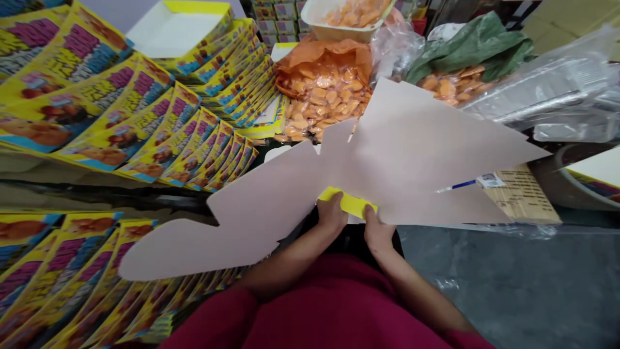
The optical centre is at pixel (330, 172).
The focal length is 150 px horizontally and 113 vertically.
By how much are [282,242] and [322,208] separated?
114 millimetres

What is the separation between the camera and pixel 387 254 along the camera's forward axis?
0.288m

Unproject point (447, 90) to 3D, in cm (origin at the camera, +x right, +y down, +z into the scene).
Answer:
(31.0, -28.9, 40.8)

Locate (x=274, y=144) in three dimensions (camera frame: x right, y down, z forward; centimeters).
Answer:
(-19.3, -12.8, 53.0)

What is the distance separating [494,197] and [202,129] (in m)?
0.671

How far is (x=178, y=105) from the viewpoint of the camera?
0.802 feet

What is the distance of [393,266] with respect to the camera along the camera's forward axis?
0.919 ft

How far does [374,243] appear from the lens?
0.959 ft

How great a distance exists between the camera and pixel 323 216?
0.315 metres

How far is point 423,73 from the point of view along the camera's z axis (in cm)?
42.2

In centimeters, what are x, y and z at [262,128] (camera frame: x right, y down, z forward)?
(-22.3, -19.0, 50.0)

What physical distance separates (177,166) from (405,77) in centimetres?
58.6

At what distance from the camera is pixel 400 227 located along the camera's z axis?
998 millimetres

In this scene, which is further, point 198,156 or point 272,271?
point 198,156

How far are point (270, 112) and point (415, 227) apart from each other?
1164 millimetres

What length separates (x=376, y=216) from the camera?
0.318m

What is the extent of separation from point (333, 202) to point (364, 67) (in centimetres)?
47.9

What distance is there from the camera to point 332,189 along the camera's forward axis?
13.78 inches

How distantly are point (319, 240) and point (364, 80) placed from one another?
563mm
